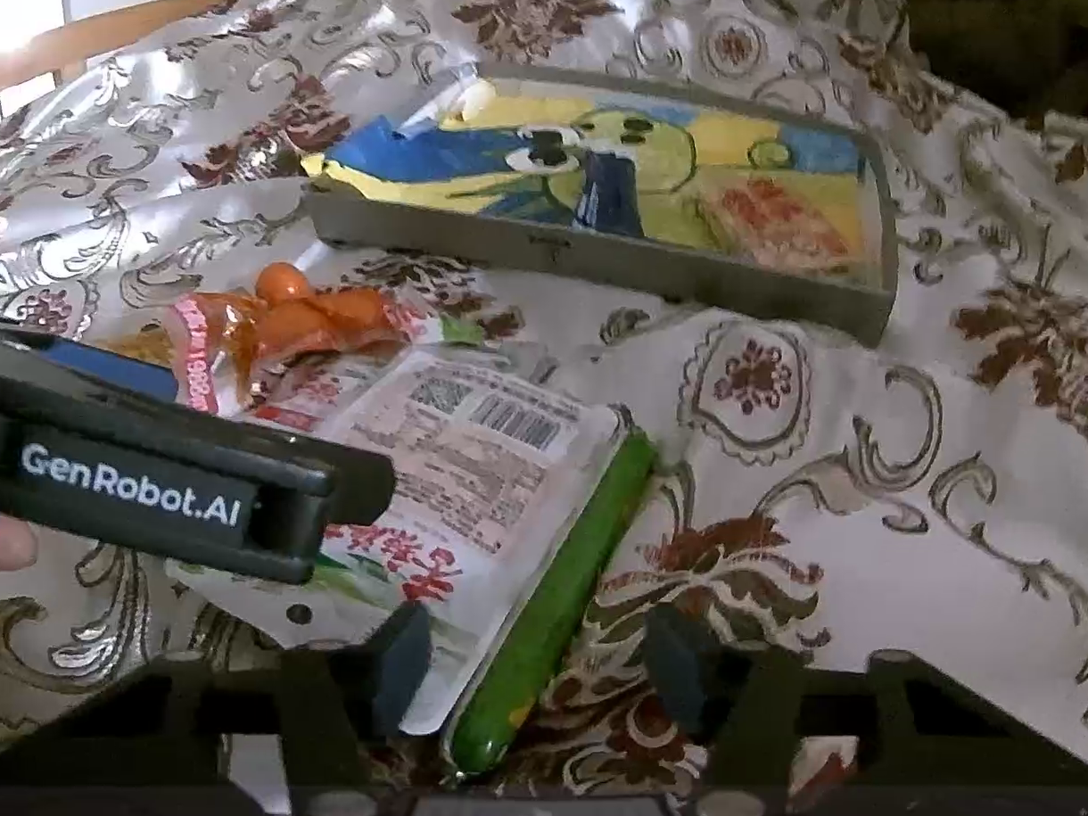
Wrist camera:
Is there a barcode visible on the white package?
Yes, a barcode is visible on the white package.

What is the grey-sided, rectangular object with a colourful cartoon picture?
A box

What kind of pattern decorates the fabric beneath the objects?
The fabric is decorated with a floral pattern and curling scrolls.

